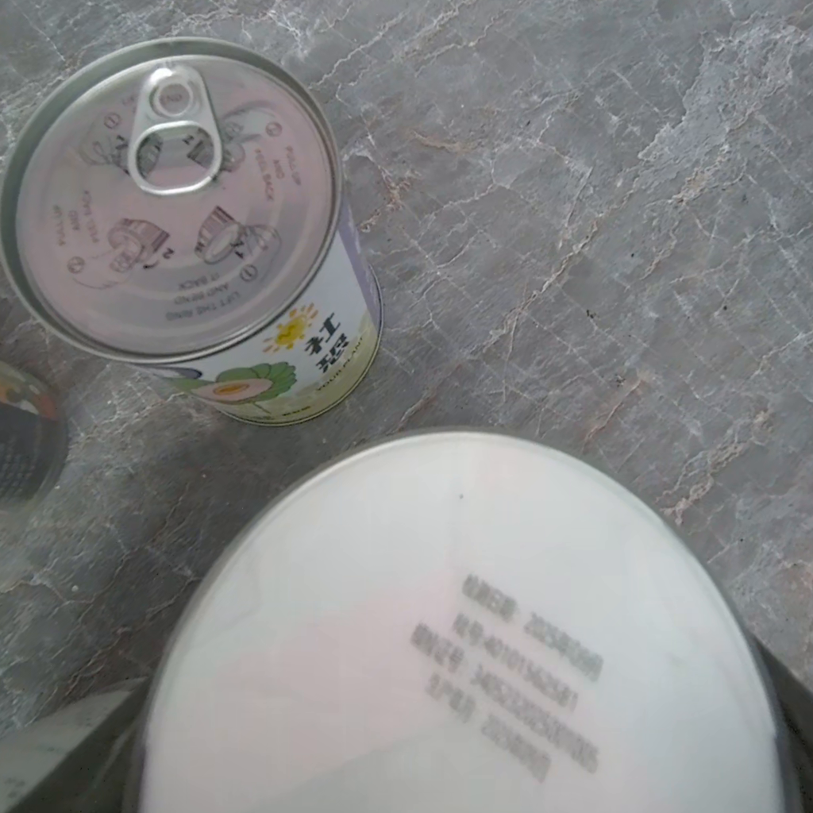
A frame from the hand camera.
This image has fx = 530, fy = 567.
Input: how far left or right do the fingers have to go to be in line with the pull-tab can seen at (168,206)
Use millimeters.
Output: Left 68 millimeters
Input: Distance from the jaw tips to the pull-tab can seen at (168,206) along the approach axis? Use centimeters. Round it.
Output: 6 centimeters
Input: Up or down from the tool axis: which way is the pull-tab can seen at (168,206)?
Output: Up
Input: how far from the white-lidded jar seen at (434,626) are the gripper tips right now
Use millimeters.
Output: 35 millimeters
